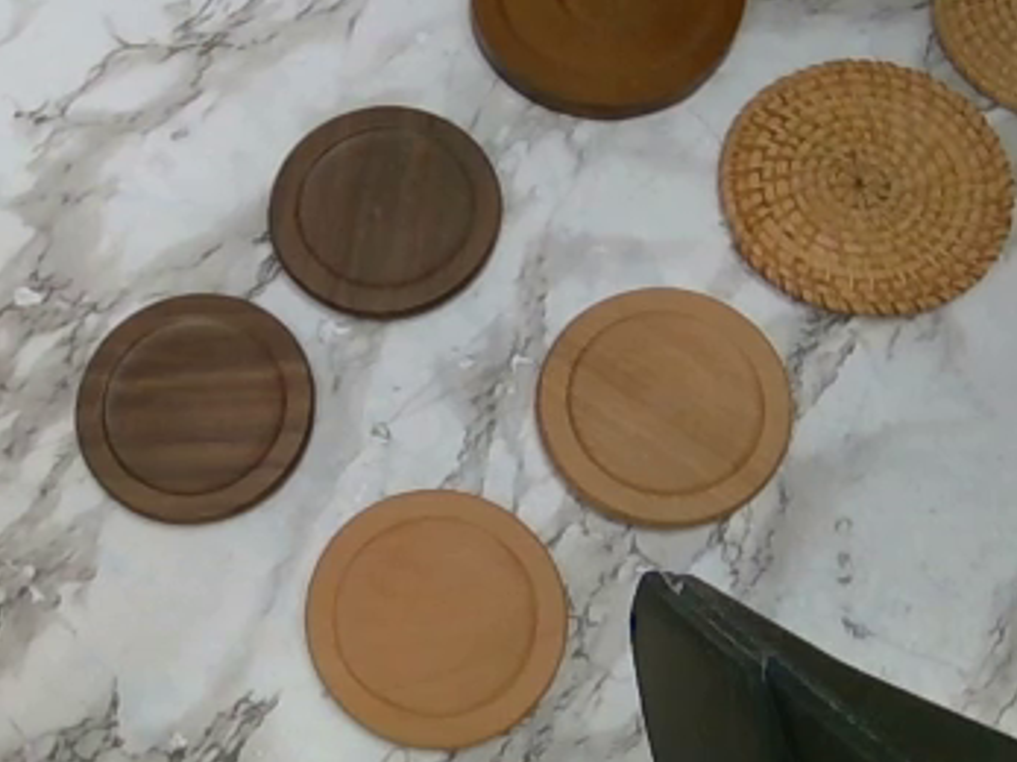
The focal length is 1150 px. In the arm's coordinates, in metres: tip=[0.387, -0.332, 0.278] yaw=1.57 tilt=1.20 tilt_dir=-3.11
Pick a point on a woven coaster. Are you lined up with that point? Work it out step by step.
Woven coaster: pixel (866, 186)
Going straight down, the gripper lands at: (393, 754)
Gap right in the image ≈ 0.182 m
Gap up in the image ≈ 0.203 m
Image right, in the arm's axes = (cos(yaw), sin(yaw)) = (cos(1.57), sin(1.57)) = (0.001, 1.000)
Image up, in the arm's axes = (-sin(yaw), cos(yaw)) = (-1.000, 0.001)
Move = gap right × image right + gap up × image up = 0.182 × (0.001, 1.000) + 0.203 × (-1.000, 0.001) = (-0.203, 0.182) m
Target = tip + move = (0.387, -0.332) + (-0.203, 0.182) = (0.184, -0.150) m
Length of the move = √((-0.203)² + 0.182²) = 0.273 m
Lined up (within 0.02 m)? 0.273 ≥ 0.02, so no
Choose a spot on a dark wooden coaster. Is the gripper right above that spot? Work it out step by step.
Dark wooden coaster: pixel (385, 194)
Going straight down, the gripper lands at: (393, 754)
Gap right in the image ≈ 0.002 m
Gap up in the image ≈ 0.209 m
Image right, in the arm's axes = (cos(yaw), sin(yaw)) = (cos(1.57), sin(1.57)) = (0.001, 1.000)
Image up, in the arm's axes = (-sin(yaw), cos(yaw)) = (-1.000, 0.001)
Move = gap right × image right + gap up × image up = 0.002 × (0.001, 1.000) + 0.209 × (-1.000, 0.001) = (-0.209, 0.002) m
Target = tip + move = (0.387, -0.332) + (-0.209, 0.002) = (0.178, -0.330) m
Length of the move = √((-0.209)² + 0.002²) = 0.209 m
Lined up (within 0.02 m)? 0.209 ≥ 0.02, so no
